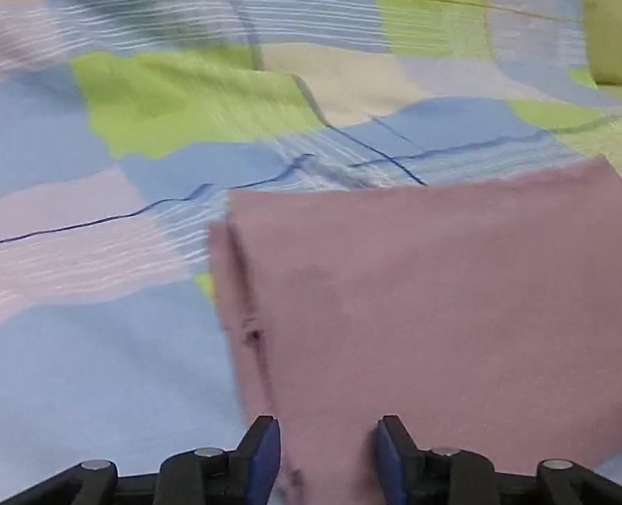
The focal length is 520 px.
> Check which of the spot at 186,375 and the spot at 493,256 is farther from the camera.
spot at 493,256
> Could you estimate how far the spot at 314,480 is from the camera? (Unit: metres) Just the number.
0.132
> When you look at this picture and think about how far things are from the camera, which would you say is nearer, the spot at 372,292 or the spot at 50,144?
spot at 372,292
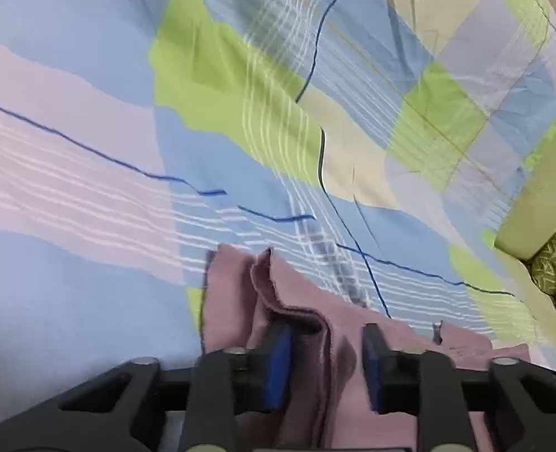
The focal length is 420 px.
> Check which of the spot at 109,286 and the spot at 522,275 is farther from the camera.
spot at 522,275
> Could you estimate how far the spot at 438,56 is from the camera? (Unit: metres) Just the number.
0.462
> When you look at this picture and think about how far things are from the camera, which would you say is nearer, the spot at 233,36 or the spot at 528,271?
spot at 233,36
